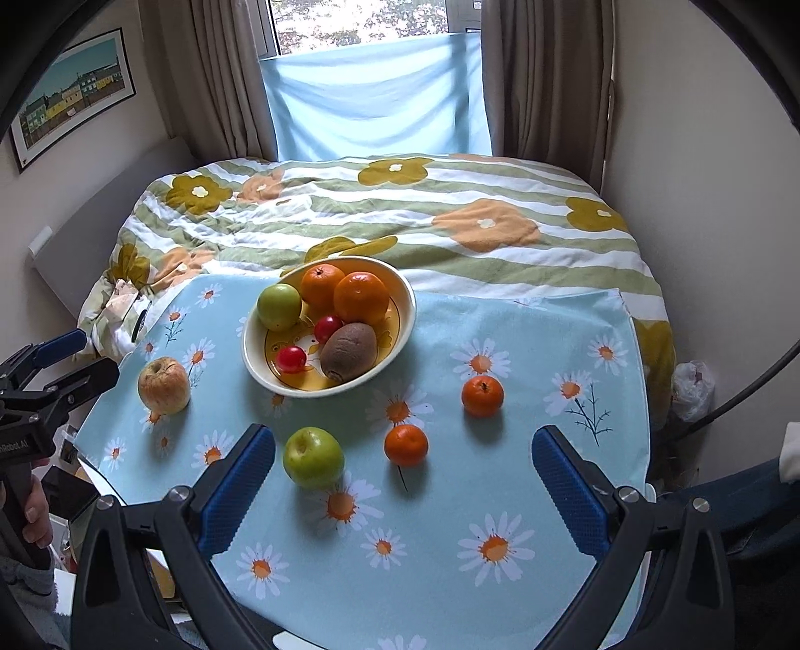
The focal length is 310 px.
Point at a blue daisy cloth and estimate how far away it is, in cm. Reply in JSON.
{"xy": [465, 556], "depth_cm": 19.8}
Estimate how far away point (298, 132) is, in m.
1.30
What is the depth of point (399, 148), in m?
1.33
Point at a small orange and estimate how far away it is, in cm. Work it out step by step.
Location: (359, 296)
Opposite edges: (333, 294), (389, 301)
Size in the image = √((389 - 333)² + (301 - 294)²) = 56 px
Actual size ≈ 5.9 cm
Distance from the camera = focal length · actual size / size in the image = 310 · 5.9 / 56 = 32.7 cm
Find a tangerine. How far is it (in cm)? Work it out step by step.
Location: (318, 285)
Opposite edges: (311, 307), (328, 264)
Size in the image = √((328 - 311)² + (307 - 264)²) = 46 px
Actual size ≈ 5.5 cm
Distance from the camera = focal length · actual size / size in the image = 310 · 5.5 / 46 = 37.1 cm
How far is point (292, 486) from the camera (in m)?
0.25
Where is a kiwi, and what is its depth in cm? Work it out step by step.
Location: (348, 353)
Opposite edges: (322, 369), (375, 335)
Size in the image = √((375 - 322)² + (369 - 335)²) = 63 px
Actual size ≈ 6.1 cm
Distance from the camera = focal length · actual size / size in the image = 310 · 6.1 / 63 = 30.0 cm
